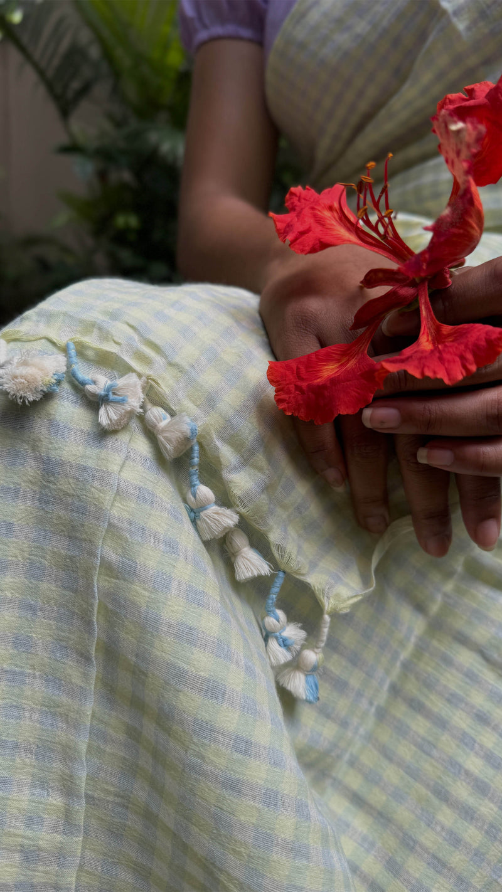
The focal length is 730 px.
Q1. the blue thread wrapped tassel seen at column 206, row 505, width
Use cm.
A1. 1.8 centimetres

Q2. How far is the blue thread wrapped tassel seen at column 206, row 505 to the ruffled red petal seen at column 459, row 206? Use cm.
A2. 15.9 centimetres

